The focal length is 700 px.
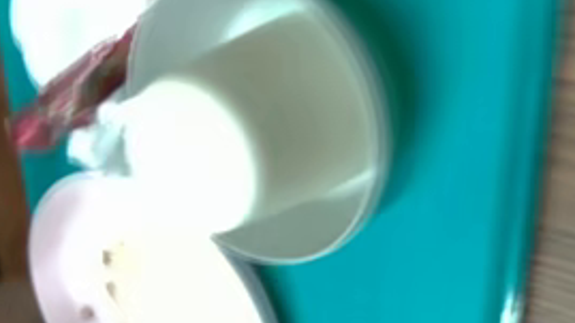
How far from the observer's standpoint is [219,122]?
230mm

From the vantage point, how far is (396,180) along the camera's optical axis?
30.0cm

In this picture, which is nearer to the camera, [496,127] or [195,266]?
[496,127]

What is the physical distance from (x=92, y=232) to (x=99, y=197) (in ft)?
0.096

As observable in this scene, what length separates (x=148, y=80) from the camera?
1.007 feet

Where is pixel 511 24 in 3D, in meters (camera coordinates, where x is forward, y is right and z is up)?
(0.248, 0.083, 0.051)

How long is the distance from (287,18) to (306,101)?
40 mm

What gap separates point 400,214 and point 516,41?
9.5 centimetres

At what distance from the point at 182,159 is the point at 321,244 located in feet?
0.214

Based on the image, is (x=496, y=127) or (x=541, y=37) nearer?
(x=541, y=37)

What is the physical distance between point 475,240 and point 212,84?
129 millimetres

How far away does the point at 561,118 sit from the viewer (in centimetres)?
24.9

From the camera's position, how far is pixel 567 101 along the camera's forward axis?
246 millimetres

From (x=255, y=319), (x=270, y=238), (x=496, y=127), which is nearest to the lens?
(x=496, y=127)

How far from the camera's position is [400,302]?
0.321 metres

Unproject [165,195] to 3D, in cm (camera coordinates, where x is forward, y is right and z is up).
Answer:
(25.7, -4.1, -1.2)

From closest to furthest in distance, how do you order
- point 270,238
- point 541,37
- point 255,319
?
point 541,37, point 270,238, point 255,319

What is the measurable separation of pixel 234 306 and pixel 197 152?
0.164 metres

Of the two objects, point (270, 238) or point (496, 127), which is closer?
point (496, 127)

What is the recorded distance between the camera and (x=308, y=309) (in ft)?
1.175

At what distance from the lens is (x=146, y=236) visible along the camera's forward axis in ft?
1.323

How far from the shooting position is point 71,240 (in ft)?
1.467

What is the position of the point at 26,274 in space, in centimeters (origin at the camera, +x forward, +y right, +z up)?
(51.1, -17.5, -7.9)
